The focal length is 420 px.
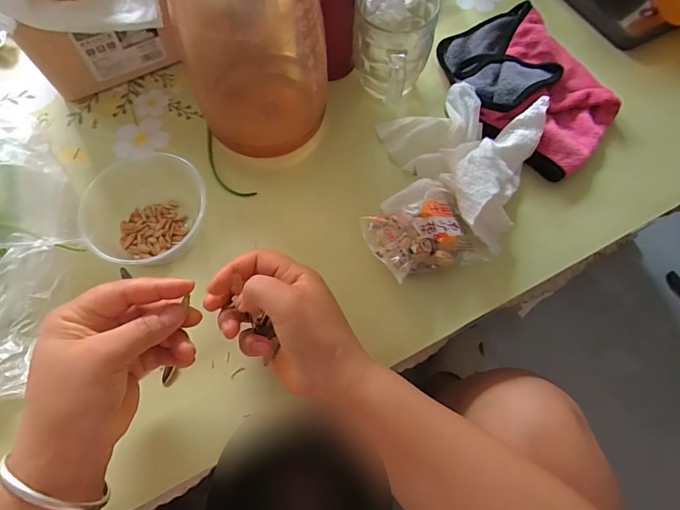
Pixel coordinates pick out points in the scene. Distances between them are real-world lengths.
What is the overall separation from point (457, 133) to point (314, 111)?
0.146 m

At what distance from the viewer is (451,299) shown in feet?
1.197

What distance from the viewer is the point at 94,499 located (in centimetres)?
25.1

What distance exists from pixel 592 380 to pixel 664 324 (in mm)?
336

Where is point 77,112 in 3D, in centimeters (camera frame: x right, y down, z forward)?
(-29.1, -15.7, 44.5)

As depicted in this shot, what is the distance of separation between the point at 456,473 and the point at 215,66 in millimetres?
409

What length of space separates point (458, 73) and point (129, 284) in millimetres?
387

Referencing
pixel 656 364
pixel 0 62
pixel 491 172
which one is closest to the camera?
pixel 491 172

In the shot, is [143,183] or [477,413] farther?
[143,183]

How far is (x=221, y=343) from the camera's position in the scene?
1.148 ft

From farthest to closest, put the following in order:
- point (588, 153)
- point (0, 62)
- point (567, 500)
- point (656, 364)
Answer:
point (656, 364) → point (0, 62) → point (588, 153) → point (567, 500)

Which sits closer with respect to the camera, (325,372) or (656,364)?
(325,372)

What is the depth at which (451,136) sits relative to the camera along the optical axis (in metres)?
0.396

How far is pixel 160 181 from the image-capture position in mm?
402

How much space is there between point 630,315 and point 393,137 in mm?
981

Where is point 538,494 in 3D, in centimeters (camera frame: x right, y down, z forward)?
(11.6, 14.1, 25.5)

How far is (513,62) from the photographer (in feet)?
1.483

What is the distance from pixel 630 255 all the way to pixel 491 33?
0.829 m

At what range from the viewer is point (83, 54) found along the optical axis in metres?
0.411

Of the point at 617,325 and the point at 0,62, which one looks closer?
the point at 0,62

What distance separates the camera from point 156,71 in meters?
0.472

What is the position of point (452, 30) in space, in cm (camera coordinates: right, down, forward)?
(12.8, -26.0, 49.2)

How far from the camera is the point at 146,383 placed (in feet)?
1.093
